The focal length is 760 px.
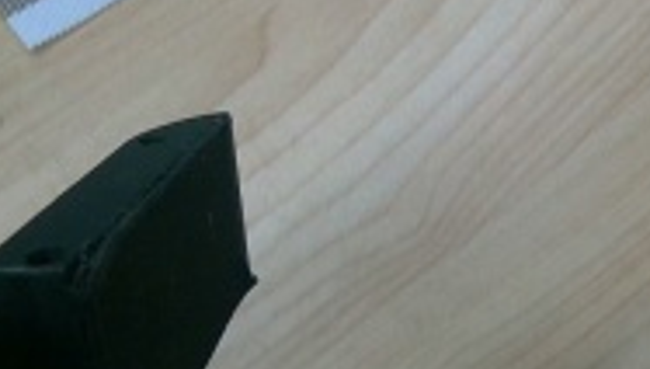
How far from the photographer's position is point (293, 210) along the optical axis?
191 mm

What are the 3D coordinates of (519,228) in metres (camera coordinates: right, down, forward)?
(0.047, 0.011, 0.177)

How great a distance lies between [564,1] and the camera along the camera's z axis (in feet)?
0.65

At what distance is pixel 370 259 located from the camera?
18.3 cm

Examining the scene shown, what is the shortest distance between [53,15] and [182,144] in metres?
0.15

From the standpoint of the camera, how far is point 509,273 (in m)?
0.17

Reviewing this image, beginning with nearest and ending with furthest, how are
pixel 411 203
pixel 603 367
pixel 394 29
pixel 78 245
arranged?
pixel 78 245 < pixel 603 367 < pixel 411 203 < pixel 394 29

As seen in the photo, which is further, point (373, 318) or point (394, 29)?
point (394, 29)

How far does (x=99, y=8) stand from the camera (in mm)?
226

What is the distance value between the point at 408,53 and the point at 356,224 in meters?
0.05

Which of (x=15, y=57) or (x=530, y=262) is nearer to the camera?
(x=530, y=262)

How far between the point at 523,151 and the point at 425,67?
0.04 metres

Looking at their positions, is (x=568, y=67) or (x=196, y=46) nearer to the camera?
(x=568, y=67)

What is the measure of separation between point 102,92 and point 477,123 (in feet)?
0.33

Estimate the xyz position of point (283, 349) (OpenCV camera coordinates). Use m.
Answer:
(-0.009, 0.038, 0.179)

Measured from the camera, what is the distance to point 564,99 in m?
0.19

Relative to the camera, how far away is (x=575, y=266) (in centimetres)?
17.1

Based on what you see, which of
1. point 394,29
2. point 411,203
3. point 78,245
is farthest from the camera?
point 394,29

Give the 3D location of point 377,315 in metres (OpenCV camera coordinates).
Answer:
(0.013, 0.030, 0.177)

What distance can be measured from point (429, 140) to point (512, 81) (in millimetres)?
27

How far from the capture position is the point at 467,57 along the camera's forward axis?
19.8cm

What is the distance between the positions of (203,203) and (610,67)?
13.1cm

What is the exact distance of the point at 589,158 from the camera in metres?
0.18
